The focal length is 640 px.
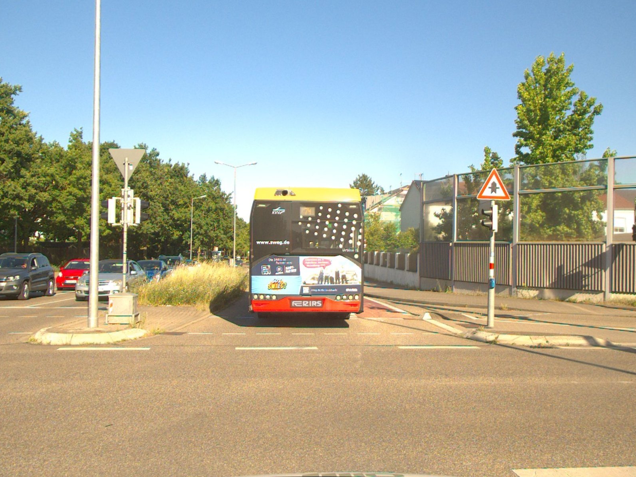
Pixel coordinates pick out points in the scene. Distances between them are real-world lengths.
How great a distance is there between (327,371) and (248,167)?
142 feet

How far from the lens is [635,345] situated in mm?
12283

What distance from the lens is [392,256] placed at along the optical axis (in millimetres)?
42878

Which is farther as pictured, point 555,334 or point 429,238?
point 429,238

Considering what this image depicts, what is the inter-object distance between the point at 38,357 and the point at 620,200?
21439 mm

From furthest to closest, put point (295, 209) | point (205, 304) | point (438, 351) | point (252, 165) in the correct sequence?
point (252, 165)
point (205, 304)
point (295, 209)
point (438, 351)

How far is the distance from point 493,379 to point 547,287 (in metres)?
19.2

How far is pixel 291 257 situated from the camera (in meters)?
13.7

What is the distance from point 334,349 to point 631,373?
4720mm

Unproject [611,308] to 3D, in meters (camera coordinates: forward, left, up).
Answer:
(23.13, -10.59, -2.39)

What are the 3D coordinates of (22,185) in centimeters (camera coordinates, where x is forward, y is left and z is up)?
(4160, 1914, 329)

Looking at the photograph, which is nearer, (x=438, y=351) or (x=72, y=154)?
(x=438, y=351)

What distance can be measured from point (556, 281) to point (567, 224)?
436 centimetres

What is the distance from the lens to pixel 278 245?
13.7 metres

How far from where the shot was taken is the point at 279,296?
13678 millimetres

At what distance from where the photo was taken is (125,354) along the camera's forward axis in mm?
10637

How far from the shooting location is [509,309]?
77.0 feet

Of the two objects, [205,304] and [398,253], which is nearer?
[205,304]

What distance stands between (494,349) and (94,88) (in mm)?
8724

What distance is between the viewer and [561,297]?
25783mm

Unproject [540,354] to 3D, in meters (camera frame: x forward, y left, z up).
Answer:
(10.91, -3.78, -1.88)

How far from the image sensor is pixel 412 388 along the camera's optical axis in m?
7.68

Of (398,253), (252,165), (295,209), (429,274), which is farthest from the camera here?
(252,165)
